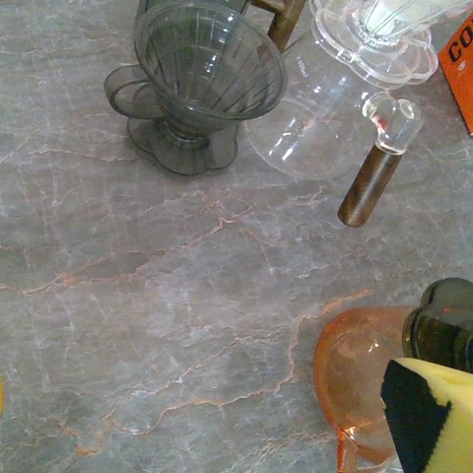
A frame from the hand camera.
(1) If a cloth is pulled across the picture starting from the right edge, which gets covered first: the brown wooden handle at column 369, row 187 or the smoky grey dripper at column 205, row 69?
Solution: the brown wooden handle
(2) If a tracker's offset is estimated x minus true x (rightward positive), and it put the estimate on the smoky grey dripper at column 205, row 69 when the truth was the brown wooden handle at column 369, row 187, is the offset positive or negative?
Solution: negative
